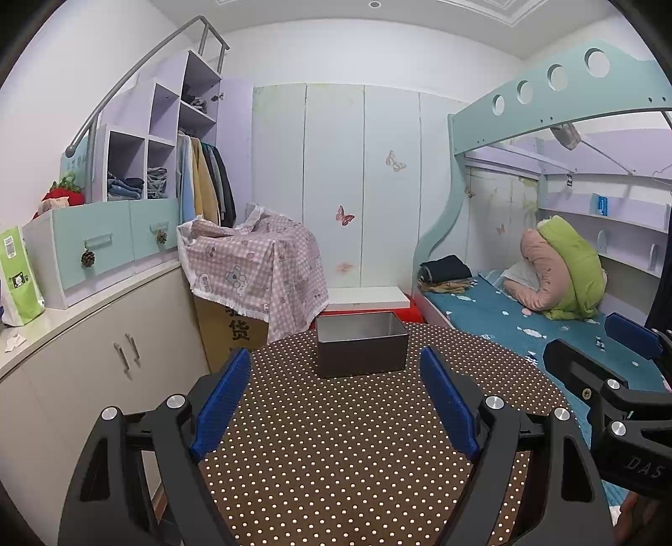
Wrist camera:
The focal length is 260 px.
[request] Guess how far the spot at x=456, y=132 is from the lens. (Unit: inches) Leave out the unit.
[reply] 57.0
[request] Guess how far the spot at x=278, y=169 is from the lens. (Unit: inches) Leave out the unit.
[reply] 63.7
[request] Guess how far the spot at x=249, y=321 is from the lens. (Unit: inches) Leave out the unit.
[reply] 44.0
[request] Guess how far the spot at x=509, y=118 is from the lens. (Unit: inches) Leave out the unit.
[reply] 34.0
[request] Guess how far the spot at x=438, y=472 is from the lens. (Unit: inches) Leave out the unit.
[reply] 8.3
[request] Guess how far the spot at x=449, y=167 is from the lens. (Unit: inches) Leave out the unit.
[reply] 64.0
